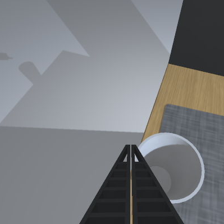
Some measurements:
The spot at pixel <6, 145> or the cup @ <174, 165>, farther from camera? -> the spot at pixel <6, 145>
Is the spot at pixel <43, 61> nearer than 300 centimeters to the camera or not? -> Yes.
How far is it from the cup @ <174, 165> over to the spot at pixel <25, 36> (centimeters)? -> approx 210.3 centimeters
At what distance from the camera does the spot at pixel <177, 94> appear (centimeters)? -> That's 34.9 centimeters.
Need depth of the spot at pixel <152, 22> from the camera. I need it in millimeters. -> Somewhere near 1848 millimeters.
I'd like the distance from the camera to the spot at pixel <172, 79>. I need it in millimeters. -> About 374 millimeters from the camera.
